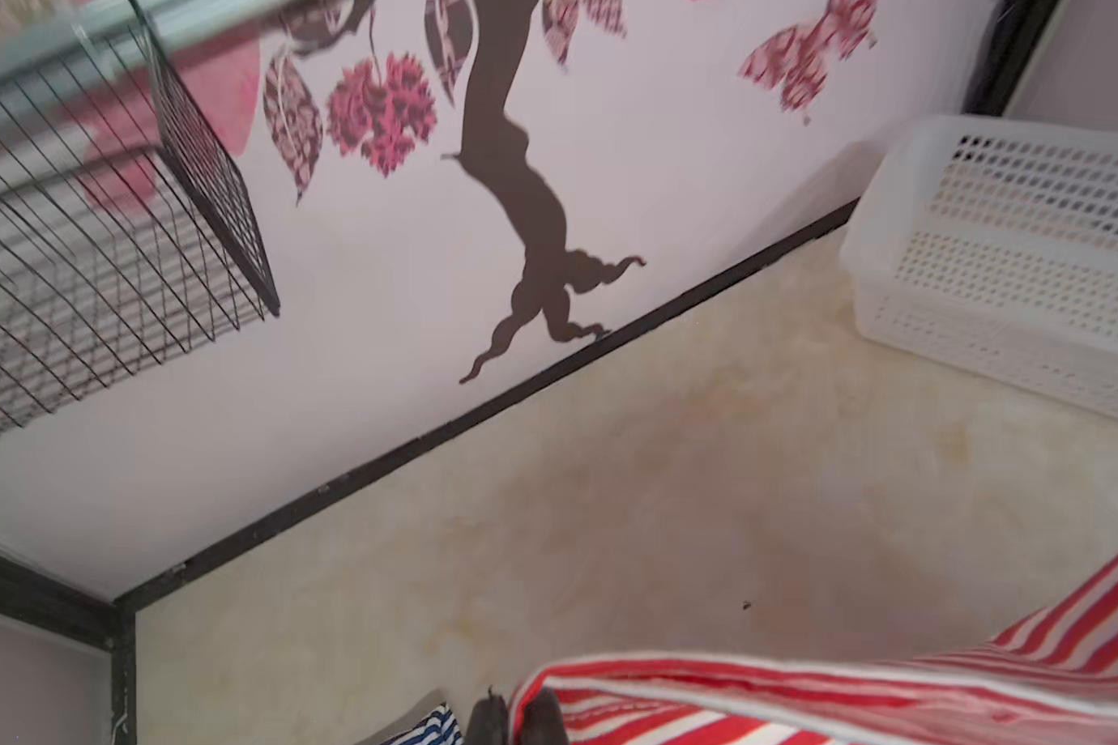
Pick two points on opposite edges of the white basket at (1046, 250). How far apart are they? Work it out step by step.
Physical span ≈ 26.6 cm
Edge pixels: (1050, 395), (1087, 131)
Span in the image = √((1087 − 1050)² + (395 − 131)²) = 267 px
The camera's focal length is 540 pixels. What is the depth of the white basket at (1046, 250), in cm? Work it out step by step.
Depth = focal length × physical span / span in the image = 540 × 26.6 / 267 = 53.8 cm
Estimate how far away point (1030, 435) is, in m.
0.49
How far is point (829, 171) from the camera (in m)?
0.69
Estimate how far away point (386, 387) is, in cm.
59.8
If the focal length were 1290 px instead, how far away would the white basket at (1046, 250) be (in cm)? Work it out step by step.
Depth = focal length × physical span / span in the image = 1290 × 26.6 / 267 = 128.5 cm
